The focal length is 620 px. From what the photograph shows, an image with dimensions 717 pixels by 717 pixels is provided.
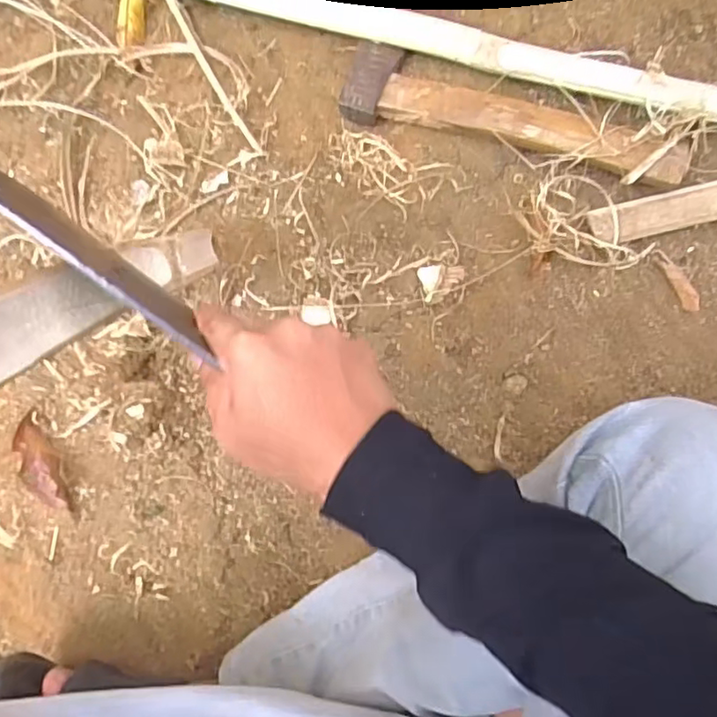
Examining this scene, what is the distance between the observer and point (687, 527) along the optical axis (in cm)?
31.8

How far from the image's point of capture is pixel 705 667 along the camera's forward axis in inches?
10.20

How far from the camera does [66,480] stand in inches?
21.18

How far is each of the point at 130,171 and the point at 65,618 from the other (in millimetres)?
388

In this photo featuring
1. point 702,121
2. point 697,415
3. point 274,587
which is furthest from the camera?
point 274,587

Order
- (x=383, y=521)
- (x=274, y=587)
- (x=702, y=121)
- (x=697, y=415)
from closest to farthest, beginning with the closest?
(x=383, y=521), (x=697, y=415), (x=702, y=121), (x=274, y=587)

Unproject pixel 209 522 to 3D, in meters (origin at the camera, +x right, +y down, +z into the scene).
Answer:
(-0.126, 0.139, 0.525)

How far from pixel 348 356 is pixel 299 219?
221mm

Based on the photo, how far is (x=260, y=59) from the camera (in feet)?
1.73

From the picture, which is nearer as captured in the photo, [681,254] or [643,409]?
[643,409]

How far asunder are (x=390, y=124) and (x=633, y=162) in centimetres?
19.1

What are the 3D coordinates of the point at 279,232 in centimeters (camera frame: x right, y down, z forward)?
(-6.6, -10.5, 51.5)

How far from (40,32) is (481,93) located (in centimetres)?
40.2

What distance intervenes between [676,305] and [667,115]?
0.472 feet

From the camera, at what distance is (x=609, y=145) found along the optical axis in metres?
0.47

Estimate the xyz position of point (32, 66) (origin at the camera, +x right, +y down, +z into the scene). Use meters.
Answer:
(-0.290, -0.260, 0.551)

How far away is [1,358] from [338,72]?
1.171ft

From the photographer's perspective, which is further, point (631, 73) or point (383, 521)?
point (631, 73)

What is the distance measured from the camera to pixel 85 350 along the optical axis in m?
0.54

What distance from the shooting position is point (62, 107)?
54.3 cm

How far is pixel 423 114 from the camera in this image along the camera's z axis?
1.605 ft

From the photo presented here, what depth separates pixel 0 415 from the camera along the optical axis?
21.62 inches

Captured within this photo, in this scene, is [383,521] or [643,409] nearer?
[383,521]
